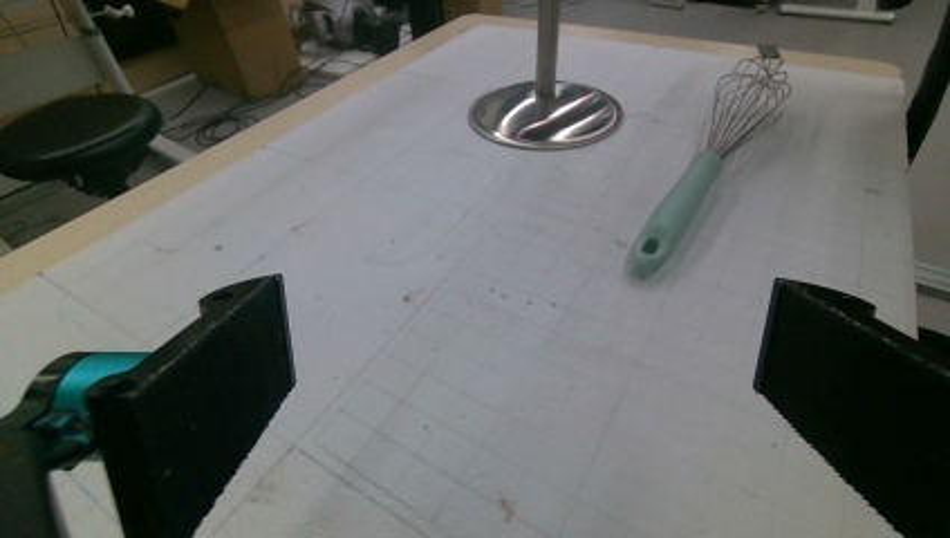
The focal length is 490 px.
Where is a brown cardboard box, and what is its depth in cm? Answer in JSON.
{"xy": [236, 39], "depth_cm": 186.2}
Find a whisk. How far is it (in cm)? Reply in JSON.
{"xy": [753, 90], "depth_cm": 49.8}
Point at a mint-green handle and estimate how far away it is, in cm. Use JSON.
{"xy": [668, 225], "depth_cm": 30.8}
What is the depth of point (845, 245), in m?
0.319
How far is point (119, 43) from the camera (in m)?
2.028
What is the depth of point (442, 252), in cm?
33.4
